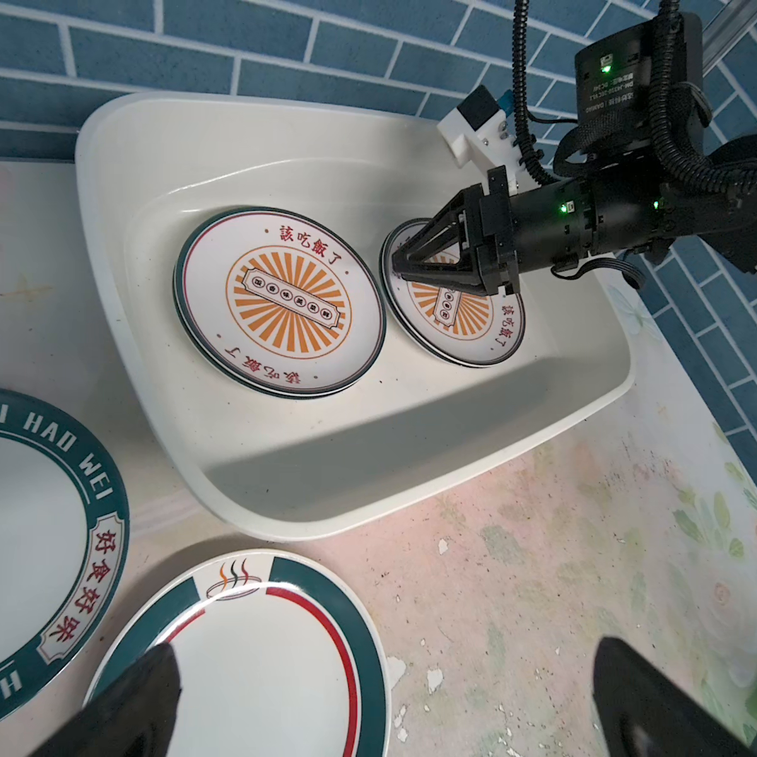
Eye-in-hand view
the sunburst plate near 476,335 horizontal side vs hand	right
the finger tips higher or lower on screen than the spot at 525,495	lower
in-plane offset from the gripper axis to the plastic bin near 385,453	0.5cm right and 11.2cm down
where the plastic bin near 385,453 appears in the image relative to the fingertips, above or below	above
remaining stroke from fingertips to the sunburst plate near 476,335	38.5cm
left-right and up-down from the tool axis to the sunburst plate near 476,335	10.6cm right and 5.0cm down
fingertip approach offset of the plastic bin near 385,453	26.0cm
